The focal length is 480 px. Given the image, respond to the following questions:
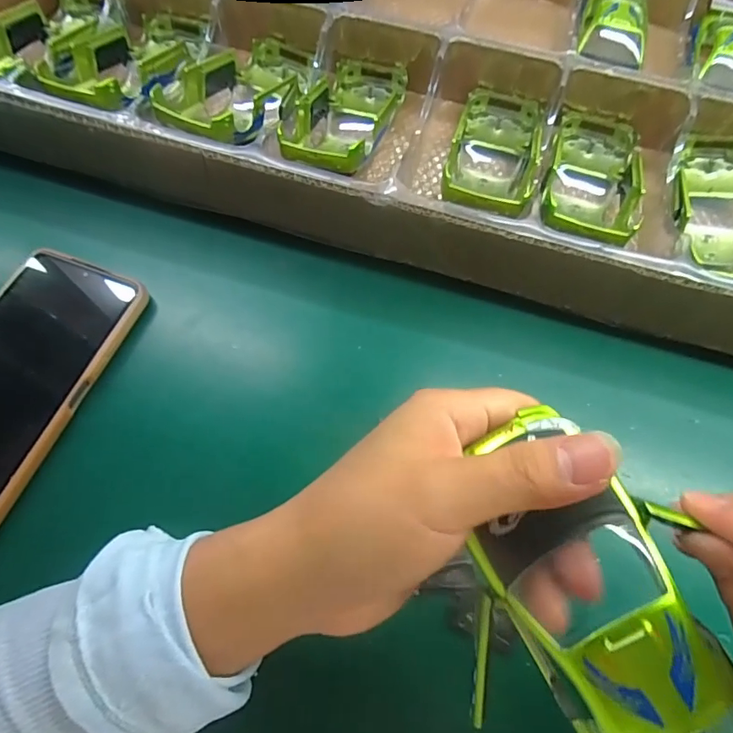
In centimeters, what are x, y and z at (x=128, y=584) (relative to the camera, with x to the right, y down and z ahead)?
(-7.9, 7.2, 16.0)

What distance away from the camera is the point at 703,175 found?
32.9cm

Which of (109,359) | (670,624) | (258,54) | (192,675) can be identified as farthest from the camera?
(258,54)

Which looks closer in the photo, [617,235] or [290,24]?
[617,235]

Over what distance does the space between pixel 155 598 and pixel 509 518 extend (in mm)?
116

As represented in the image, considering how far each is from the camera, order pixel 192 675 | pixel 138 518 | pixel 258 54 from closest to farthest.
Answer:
pixel 192 675, pixel 138 518, pixel 258 54

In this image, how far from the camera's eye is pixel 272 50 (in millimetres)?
364

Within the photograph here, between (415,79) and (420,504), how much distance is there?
0.325m

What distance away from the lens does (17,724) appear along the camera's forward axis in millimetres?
155

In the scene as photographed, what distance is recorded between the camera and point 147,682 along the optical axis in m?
0.151

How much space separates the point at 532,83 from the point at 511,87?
0.015 metres

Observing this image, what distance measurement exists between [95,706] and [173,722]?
25 mm

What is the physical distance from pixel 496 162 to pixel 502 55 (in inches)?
2.66

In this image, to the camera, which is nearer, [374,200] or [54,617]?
[54,617]

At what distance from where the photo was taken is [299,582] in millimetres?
147

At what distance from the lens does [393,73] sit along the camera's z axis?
35.5cm

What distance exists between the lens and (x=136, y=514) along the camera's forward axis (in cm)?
24.9

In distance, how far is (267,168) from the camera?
27.5 centimetres

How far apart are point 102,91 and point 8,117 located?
0.213 ft

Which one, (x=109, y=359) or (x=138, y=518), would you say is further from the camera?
(x=109, y=359)

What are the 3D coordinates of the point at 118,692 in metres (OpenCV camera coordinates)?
(-0.078, 0.103, 0.152)

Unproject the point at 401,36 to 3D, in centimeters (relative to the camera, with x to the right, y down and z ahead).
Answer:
(2.4, -22.6, 33.2)

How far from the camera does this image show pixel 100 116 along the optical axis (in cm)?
29.0
